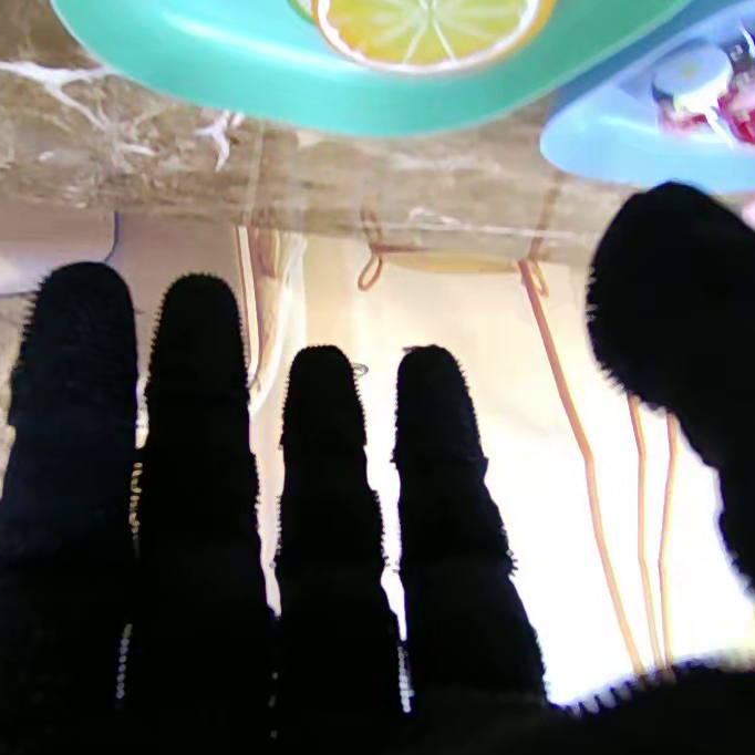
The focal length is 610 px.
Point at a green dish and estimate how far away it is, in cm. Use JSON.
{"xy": [229, 53], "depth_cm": 17.5}
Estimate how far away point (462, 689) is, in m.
0.111
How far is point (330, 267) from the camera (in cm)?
51.2
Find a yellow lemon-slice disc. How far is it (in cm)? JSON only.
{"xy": [416, 37], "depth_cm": 16.3}
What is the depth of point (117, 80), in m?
0.209
